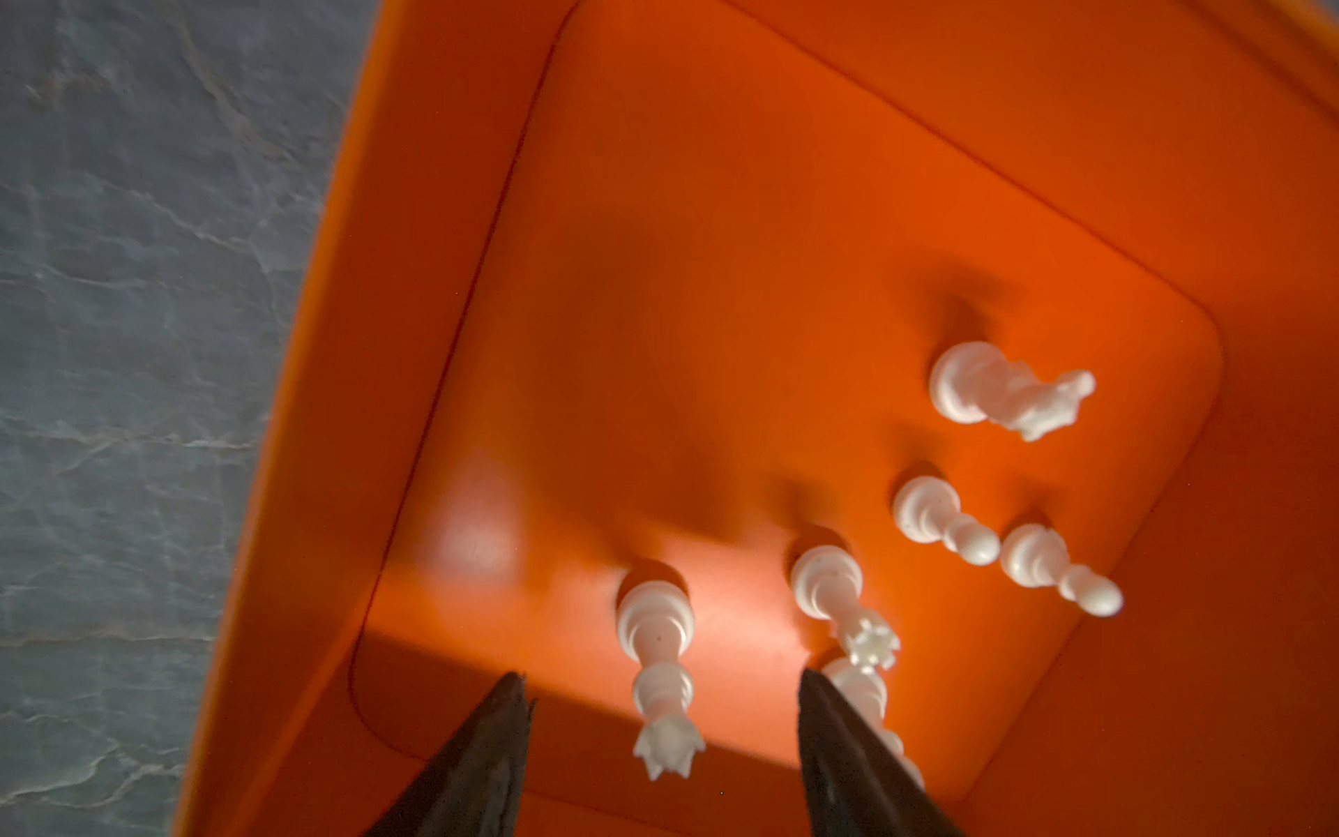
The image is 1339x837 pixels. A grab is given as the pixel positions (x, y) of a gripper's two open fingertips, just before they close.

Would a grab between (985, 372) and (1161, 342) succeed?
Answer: No

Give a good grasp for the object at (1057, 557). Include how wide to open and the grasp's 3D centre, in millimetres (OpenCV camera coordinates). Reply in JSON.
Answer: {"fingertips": [[1031, 619], [1049, 502]], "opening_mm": 31, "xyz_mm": [97, 33, 120]}

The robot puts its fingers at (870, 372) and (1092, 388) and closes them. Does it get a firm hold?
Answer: Yes

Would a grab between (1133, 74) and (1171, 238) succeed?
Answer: No

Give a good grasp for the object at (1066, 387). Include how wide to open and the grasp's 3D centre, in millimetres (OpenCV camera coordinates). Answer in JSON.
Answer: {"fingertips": [[913, 313], [1038, 455]], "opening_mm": 47, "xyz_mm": [72, -8, 107]}

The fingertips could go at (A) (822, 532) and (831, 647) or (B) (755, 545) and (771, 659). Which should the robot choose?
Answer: A

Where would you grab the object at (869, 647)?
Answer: [[773, 628], [885, 545]]

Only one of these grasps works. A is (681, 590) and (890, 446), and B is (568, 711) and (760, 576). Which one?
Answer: B

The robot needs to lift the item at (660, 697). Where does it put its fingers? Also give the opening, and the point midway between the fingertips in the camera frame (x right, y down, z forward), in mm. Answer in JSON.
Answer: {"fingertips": [[616, 700], [699, 573]], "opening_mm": 37, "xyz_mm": [-2, 48, 112]}

